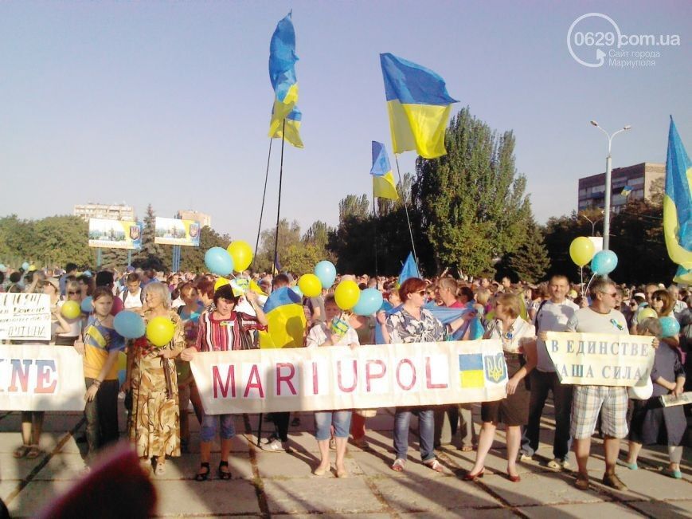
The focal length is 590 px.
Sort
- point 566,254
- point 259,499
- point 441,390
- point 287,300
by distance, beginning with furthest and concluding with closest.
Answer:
point 566,254, point 287,300, point 441,390, point 259,499

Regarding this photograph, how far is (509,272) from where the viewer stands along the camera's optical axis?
47500 millimetres

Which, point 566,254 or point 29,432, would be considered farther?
point 566,254

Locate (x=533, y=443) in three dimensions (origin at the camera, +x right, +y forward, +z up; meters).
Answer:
(1.94, 6.05, -1.90)

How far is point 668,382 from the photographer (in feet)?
18.6

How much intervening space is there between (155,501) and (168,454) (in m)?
4.25

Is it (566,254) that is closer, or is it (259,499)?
(259,499)

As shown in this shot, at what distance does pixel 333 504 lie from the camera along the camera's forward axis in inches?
186

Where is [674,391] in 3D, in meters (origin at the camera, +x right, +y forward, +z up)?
(3.15, 5.63, -1.26)

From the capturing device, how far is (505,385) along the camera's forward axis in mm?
5520

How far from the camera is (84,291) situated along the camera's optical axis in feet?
23.2

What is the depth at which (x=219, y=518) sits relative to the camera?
4.38 meters

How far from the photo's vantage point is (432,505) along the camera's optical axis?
15.7 ft

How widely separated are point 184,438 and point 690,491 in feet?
15.7

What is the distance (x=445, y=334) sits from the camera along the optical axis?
6484mm

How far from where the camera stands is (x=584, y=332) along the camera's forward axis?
17.9 feet

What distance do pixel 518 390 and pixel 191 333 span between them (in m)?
3.45

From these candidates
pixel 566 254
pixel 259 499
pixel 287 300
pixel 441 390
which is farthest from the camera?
pixel 566 254

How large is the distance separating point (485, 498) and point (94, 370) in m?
3.66

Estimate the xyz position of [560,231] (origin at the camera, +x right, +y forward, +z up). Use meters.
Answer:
(19.49, 53.31, 2.54)

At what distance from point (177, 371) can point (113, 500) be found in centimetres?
465

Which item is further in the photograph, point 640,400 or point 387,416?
point 387,416

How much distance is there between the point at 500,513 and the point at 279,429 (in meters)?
2.46
